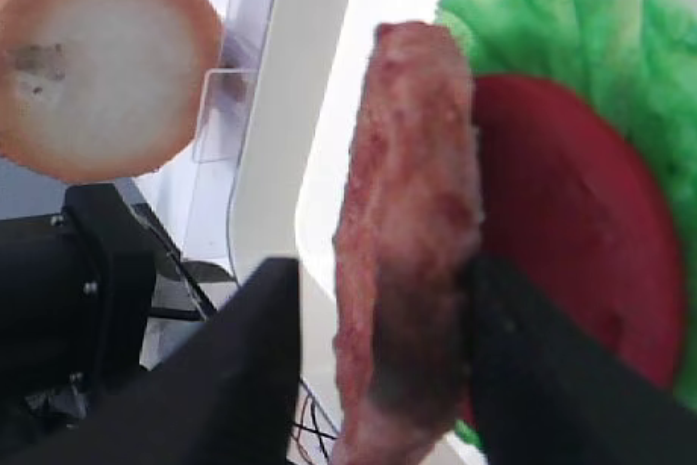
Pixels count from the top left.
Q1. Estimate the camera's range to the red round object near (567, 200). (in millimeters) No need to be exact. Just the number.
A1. 148

